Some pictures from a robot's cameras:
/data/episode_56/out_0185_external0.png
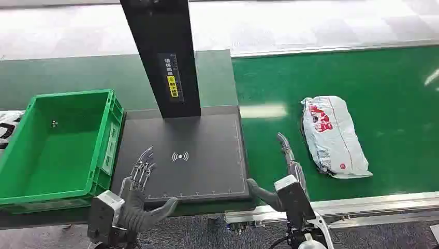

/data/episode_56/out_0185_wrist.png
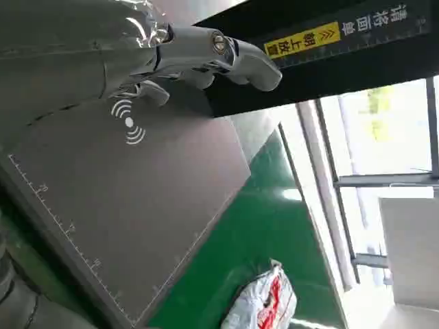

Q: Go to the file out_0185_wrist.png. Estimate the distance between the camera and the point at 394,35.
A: 32.1 cm
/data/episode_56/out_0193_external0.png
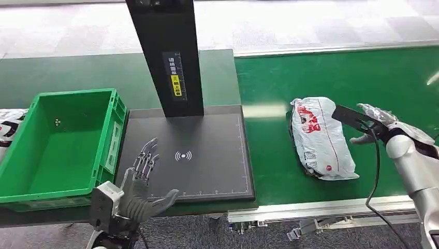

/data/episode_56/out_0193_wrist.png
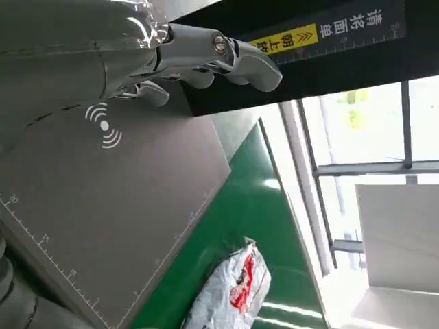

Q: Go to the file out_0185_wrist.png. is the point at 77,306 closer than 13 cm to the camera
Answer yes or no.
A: No
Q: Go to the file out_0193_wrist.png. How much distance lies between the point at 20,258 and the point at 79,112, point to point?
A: 15.8 cm
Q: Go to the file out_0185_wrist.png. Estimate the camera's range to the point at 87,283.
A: 29.2 cm
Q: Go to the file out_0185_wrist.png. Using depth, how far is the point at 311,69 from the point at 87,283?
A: 35.9 cm
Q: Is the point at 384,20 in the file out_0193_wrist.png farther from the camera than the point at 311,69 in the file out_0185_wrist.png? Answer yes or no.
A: No
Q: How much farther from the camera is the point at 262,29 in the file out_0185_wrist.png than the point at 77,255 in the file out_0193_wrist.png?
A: 8.3 cm
